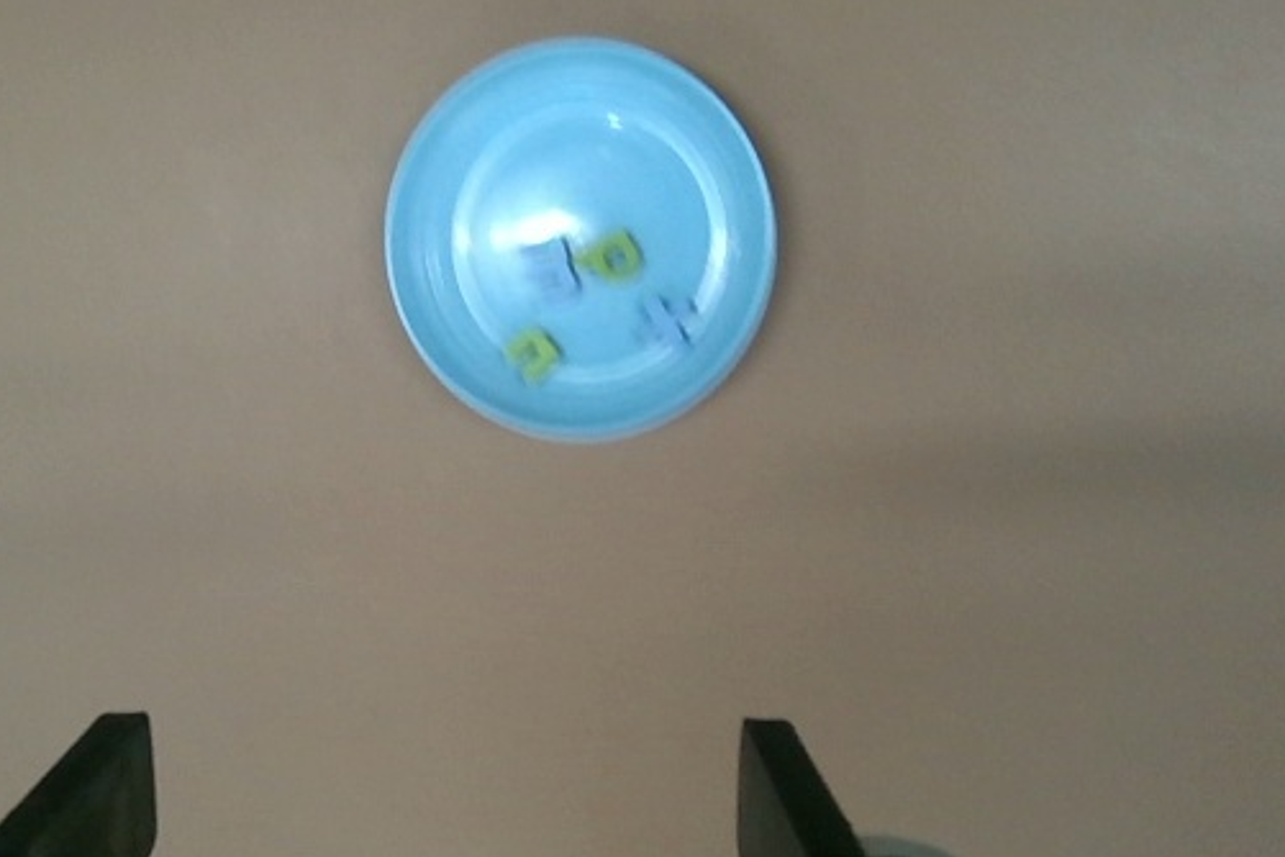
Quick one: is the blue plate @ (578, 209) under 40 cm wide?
yes
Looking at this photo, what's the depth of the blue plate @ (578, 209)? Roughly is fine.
52 cm
